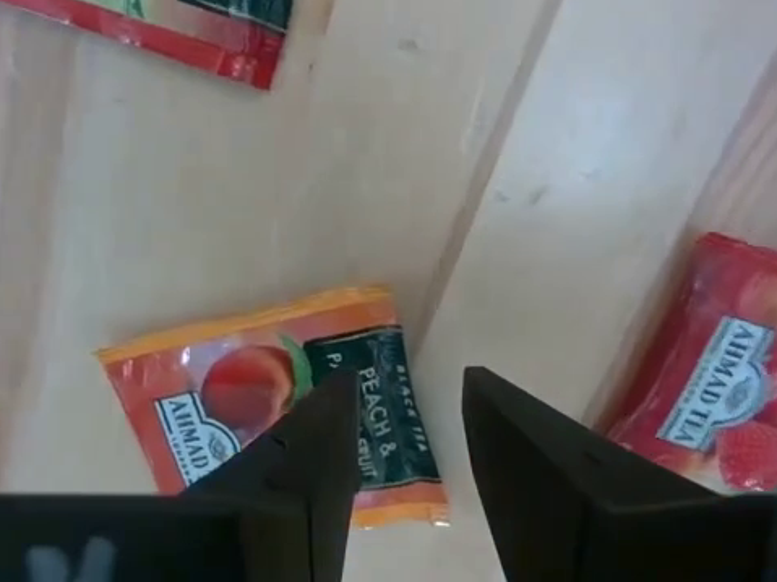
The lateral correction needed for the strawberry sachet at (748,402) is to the right.
